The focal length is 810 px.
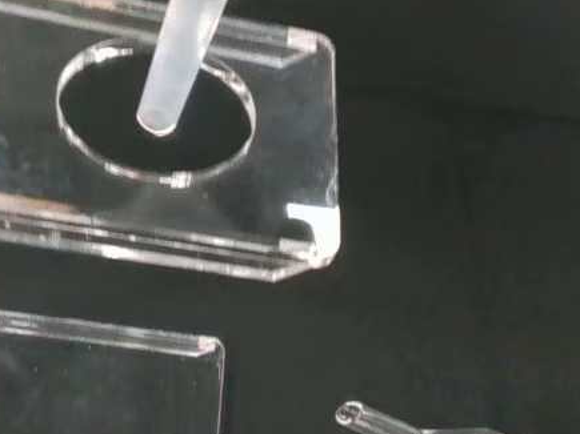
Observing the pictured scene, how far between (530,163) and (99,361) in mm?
285

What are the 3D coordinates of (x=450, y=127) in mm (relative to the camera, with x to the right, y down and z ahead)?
(96, -54, 498)

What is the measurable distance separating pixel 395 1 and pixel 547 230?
0.20 meters

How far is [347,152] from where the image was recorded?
465 millimetres

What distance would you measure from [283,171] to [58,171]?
0.05 metres

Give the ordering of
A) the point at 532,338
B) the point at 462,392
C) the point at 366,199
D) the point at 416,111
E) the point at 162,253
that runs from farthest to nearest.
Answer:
1. the point at 416,111
2. the point at 366,199
3. the point at 532,338
4. the point at 462,392
5. the point at 162,253

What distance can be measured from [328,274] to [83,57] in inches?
9.14

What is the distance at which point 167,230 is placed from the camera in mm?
168

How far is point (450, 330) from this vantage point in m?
0.40

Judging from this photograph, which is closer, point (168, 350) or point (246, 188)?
point (246, 188)

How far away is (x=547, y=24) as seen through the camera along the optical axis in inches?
23.26

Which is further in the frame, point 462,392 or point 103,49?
point 462,392

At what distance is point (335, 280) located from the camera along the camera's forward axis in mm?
405

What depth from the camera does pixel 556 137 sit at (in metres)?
0.52

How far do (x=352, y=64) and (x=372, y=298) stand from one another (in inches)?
6.92

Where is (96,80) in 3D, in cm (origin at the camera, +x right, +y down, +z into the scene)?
(-4.5, -3.2, 19.2)

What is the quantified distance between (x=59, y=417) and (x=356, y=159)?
0.22m

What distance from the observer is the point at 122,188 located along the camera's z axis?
6.76 inches

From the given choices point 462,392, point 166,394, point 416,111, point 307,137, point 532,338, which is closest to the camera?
point 307,137

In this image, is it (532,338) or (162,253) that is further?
(532,338)

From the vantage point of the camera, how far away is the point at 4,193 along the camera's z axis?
16.5 cm

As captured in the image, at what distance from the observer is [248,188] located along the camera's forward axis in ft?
0.59

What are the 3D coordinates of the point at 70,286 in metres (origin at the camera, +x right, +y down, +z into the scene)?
(-0.100, 0.032, 0.368)
